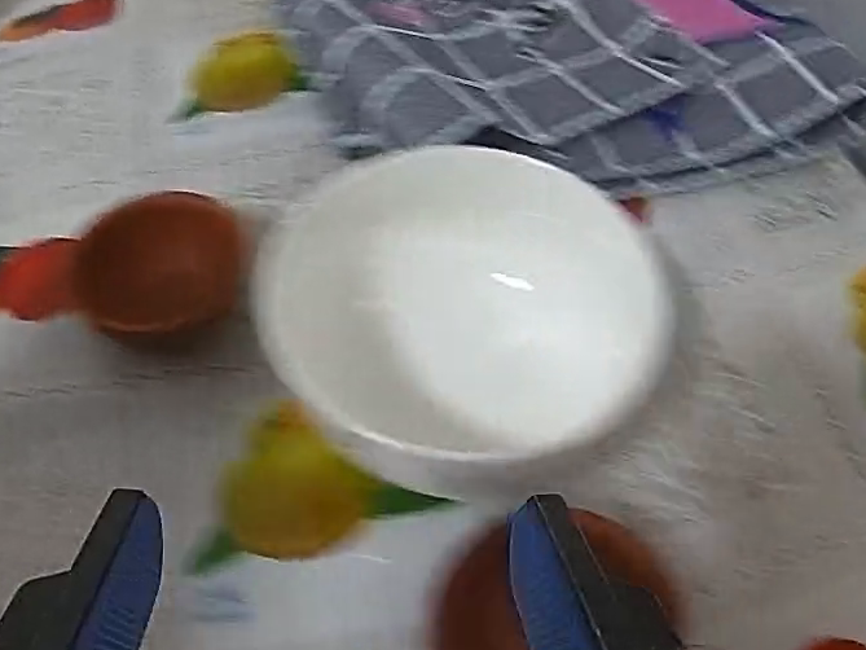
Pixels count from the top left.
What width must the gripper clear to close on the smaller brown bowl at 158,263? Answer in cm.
roughly 6.6 cm
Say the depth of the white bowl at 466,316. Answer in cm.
roughly 28.2 cm
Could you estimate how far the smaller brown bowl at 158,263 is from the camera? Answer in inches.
roughly 12.4 in
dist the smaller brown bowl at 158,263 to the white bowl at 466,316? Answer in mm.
roughly 124 mm
